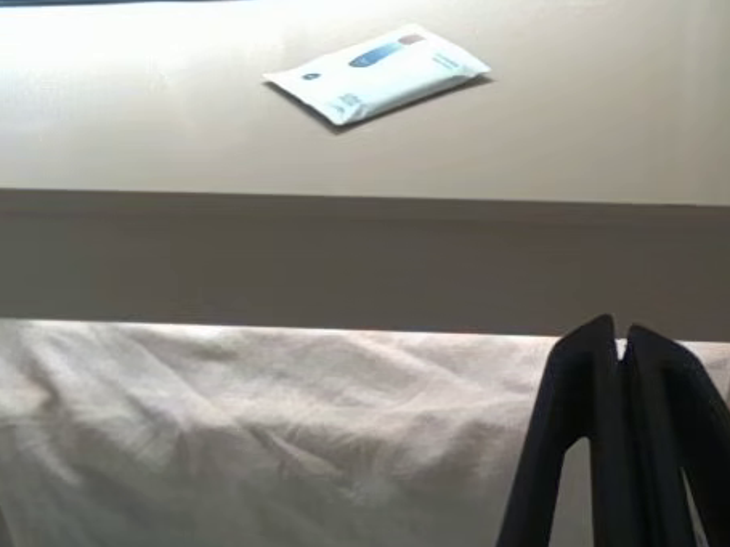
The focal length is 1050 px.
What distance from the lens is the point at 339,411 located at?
92.5cm

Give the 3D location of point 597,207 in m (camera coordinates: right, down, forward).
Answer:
(0.131, -0.037, 0.582)

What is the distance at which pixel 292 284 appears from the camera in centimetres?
65.6

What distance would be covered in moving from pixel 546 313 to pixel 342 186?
5.60 inches

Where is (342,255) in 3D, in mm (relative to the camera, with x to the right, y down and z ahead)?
(-12, -9, 636)

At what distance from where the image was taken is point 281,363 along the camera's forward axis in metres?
0.967

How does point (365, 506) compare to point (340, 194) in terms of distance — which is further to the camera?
point (365, 506)

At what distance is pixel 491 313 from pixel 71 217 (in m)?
0.256

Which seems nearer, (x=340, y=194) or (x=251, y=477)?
(x=340, y=194)

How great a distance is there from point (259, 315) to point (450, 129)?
0.168 meters

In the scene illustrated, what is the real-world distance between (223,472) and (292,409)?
0.274ft

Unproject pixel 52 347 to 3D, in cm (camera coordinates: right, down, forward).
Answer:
(-28.4, 7.2, 101.3)

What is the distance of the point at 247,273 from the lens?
657 mm

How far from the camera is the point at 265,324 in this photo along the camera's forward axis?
26.78 inches

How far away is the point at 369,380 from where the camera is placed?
36.81 inches

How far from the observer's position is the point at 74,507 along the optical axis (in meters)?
0.986

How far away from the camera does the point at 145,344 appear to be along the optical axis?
99.4cm

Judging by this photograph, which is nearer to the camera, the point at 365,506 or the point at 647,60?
the point at 647,60

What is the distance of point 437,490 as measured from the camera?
0.885m

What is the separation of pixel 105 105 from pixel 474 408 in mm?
375

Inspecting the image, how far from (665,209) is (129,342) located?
0.579 m
